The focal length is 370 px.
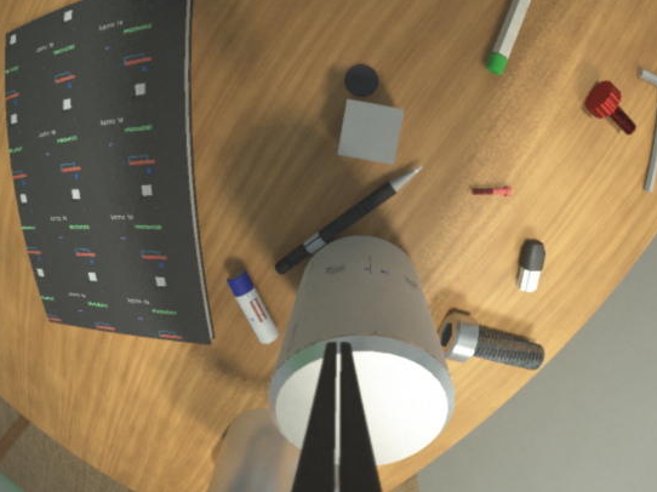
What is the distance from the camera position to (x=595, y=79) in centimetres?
16.9

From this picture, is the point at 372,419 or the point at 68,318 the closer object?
the point at 372,419

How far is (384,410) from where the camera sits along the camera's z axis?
0.13m

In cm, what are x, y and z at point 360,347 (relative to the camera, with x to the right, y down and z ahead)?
(1.0, 3.3, 11.7)

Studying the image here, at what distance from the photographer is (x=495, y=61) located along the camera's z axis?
167 millimetres

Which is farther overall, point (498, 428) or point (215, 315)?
point (498, 428)

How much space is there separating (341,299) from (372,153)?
0.245 ft

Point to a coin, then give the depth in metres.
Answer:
[361,80], 0.185 metres

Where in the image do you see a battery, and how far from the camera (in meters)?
[252, 307], 0.226 meters

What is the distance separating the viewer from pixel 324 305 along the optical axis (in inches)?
5.67

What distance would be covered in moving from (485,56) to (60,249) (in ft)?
1.04

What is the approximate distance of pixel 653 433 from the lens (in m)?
0.31

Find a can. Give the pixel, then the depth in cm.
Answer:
[383, 338], 11.8 cm

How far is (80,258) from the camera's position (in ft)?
0.75

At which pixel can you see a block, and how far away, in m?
(370,131), 0.170 m

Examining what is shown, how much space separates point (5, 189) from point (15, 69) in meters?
0.10

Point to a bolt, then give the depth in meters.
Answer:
(492, 192), 0.197 meters

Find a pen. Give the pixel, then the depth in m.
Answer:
[343, 222], 0.207 m

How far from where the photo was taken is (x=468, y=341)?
8.11 inches

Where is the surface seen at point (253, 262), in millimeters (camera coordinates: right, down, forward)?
(-47, 10, 230)

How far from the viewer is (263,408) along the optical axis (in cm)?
27.6

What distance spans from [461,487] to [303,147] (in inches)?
27.28

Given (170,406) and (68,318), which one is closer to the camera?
(68,318)
